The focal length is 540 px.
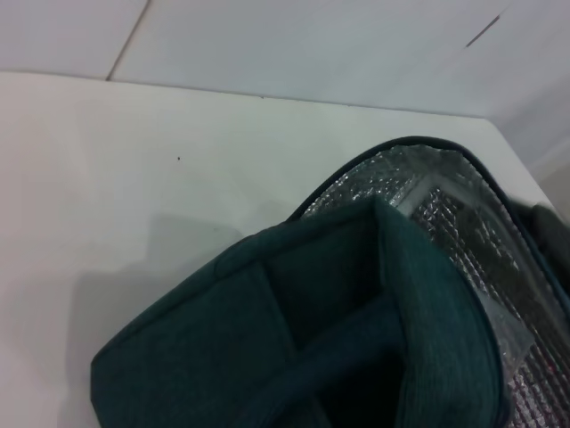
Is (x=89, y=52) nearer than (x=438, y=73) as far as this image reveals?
Yes

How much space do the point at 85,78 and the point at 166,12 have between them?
72mm

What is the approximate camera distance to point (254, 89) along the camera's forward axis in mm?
473

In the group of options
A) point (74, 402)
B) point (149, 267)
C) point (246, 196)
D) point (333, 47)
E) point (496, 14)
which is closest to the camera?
point (74, 402)

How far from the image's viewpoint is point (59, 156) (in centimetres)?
32.3

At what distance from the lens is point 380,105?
62.0cm

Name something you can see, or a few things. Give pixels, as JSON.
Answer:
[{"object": "teal fabric", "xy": [338, 339]}]

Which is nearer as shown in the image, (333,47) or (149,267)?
(149,267)

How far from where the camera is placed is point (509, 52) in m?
0.652

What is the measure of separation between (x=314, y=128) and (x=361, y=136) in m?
0.068

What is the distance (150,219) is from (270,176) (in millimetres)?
126

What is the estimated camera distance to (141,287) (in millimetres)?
307

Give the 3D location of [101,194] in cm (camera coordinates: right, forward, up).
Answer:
(-10.7, 32.6, 1.3)

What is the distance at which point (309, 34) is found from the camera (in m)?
0.439

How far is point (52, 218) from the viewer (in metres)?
0.297

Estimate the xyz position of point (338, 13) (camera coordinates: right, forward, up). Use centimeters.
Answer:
(4.7, 43.2, 16.1)

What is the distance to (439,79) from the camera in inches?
24.76

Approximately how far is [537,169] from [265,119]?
1.096 m
